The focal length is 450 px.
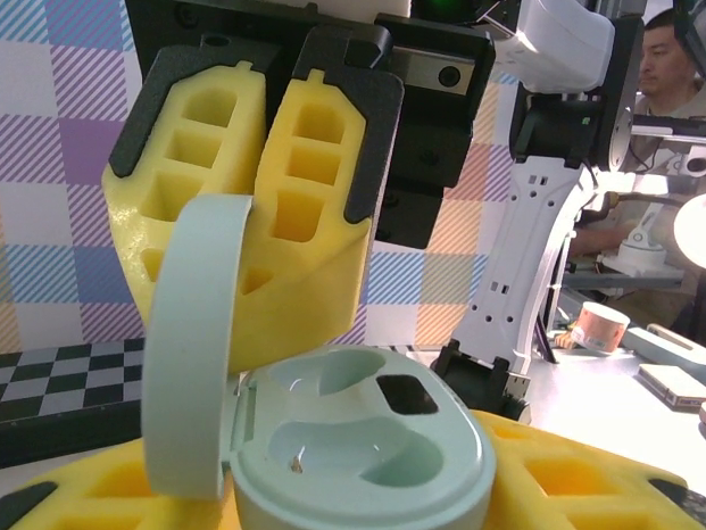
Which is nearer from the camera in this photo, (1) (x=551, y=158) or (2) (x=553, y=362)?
(1) (x=551, y=158)

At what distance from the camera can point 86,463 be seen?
0.073m

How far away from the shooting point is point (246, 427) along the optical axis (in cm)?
7.3

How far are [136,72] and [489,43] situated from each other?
0.598 meters

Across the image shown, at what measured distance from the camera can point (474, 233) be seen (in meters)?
0.734

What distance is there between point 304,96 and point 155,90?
0.108ft

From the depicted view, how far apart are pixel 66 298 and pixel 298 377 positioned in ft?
2.277

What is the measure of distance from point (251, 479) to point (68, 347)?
25.43 inches

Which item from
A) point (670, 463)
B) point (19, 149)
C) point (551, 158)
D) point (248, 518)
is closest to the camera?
point (248, 518)

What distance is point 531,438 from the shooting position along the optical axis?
83mm

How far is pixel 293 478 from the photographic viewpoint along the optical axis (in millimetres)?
63

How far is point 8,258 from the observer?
619mm

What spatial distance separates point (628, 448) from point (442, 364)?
309 millimetres

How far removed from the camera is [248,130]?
94 millimetres

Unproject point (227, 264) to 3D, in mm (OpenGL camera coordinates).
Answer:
(-17, 0, -60)

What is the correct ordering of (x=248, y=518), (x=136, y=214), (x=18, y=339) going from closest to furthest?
1. (x=248, y=518)
2. (x=136, y=214)
3. (x=18, y=339)

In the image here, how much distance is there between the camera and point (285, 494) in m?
0.060

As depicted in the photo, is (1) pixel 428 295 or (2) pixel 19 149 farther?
(1) pixel 428 295

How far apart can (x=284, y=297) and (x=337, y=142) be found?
1.49 inches

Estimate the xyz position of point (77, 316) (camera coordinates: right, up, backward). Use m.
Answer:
(-0.413, -0.078, -0.657)

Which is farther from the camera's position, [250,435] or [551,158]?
[551,158]

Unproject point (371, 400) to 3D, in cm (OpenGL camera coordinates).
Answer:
(0.3, -2.5, -8.1)

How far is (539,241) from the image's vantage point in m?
0.391
